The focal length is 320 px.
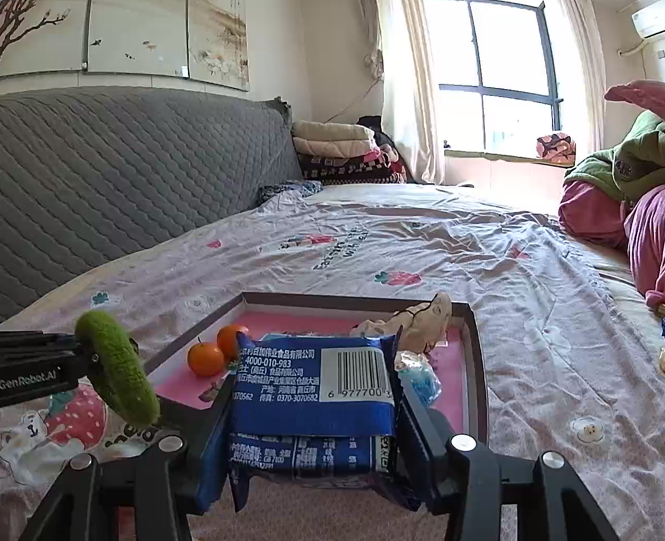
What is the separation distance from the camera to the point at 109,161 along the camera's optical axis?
72.1 cm

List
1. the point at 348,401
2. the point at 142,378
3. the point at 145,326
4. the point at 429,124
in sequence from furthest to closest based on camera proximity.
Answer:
the point at 429,124 > the point at 145,326 > the point at 142,378 > the point at 348,401

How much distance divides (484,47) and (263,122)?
2823mm

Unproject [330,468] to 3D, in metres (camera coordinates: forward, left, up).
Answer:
(0.073, 0.000, -0.052)

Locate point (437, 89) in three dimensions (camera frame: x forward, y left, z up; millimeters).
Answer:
(2333, -905, 1570)

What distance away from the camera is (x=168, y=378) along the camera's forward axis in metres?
0.287

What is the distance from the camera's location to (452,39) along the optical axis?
2.661 metres

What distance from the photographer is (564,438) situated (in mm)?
178

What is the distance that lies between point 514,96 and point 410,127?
1530 millimetres

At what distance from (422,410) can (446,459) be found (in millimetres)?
20

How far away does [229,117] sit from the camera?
4.292 ft

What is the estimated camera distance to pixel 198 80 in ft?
4.352

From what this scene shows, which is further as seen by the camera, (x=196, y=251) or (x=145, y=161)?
(x=145, y=161)

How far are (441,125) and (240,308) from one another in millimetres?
2686

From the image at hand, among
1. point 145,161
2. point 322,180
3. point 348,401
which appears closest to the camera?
point 348,401

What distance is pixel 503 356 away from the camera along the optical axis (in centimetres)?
29.2

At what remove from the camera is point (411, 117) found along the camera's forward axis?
242.5 centimetres

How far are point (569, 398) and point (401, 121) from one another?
8.697ft

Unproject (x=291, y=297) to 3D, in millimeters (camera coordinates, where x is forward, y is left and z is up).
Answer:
(416, 54, -35)

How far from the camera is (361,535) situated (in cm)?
13.7

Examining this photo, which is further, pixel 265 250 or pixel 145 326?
pixel 265 250

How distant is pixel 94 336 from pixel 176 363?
0.606ft
